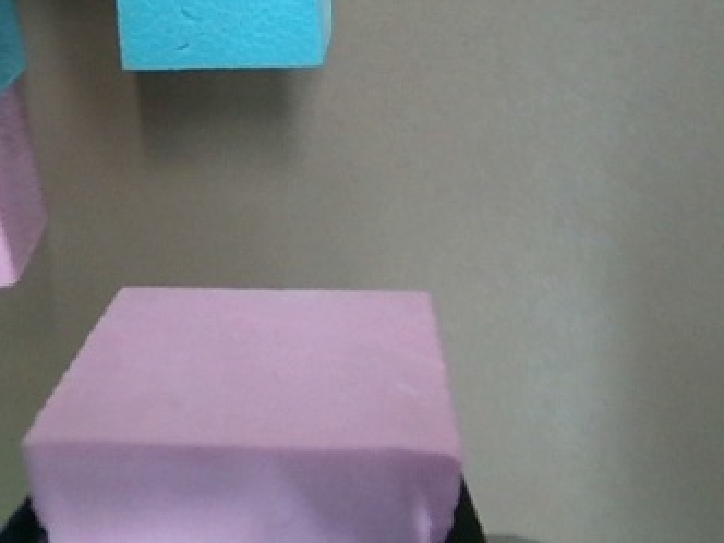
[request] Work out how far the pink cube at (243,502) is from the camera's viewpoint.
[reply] 4.8 inches
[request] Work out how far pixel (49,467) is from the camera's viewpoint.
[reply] 4.7 inches
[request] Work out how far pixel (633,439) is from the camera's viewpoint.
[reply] 14.0 inches
